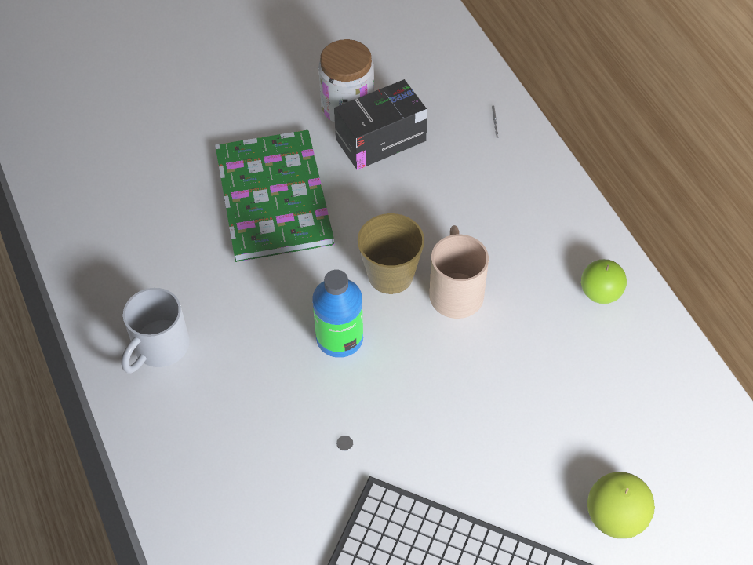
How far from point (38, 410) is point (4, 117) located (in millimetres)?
897

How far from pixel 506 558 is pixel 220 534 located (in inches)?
13.58

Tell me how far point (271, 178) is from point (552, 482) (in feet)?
1.978

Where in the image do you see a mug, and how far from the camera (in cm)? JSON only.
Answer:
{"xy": [459, 265], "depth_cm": 160.8}

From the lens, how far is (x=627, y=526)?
4.467ft

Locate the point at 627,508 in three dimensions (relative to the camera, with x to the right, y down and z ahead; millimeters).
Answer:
(291, 262, 1358)

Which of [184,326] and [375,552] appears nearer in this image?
[375,552]

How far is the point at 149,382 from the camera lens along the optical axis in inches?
60.45

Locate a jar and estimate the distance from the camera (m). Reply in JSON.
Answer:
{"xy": [344, 74], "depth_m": 1.693}

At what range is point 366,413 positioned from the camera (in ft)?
4.947

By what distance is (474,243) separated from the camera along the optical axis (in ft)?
5.097

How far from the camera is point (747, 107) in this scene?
174.5cm

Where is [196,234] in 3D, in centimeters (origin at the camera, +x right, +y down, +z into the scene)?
(-25.7, -6.9, 167.0)

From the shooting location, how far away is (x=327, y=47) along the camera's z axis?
1723 mm

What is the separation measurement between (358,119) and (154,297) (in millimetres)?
400

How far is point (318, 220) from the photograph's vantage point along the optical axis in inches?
65.40

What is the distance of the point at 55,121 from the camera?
1.792 meters

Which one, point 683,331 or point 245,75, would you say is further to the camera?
point 245,75
